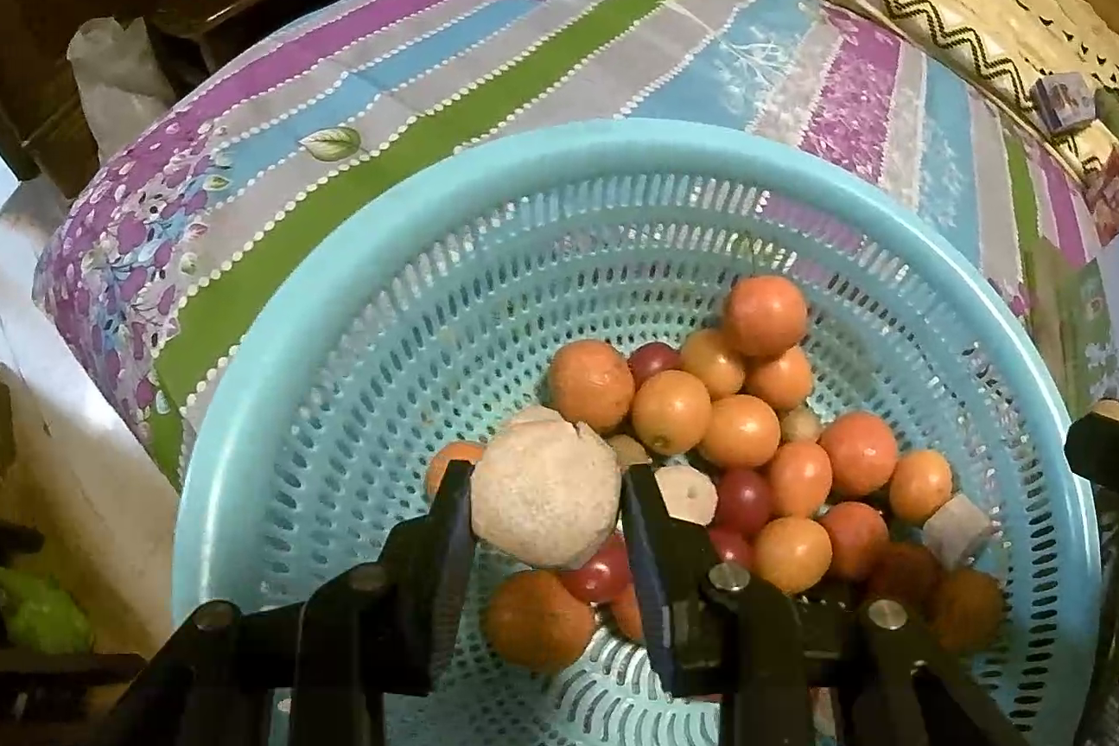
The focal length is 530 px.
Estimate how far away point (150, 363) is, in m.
0.236
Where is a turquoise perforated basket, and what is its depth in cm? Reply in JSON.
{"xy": [426, 319], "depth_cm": 19.4}
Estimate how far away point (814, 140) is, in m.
0.371
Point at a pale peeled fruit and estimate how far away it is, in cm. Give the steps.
Position in the image: (546, 483)
Edges: (471, 494), (619, 494)
Span in the image = 619 - 471 = 148 px
True span ≈ 3.0 cm
Distance from the camera = focal length · true span / span in the image = 530 · 3.0 / 148 = 10.7 cm
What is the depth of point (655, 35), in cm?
40.6
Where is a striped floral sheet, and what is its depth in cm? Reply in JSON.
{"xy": [565, 15], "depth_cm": 41.2}
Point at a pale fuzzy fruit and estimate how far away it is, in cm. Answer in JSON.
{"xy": [689, 494], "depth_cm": 21.6}
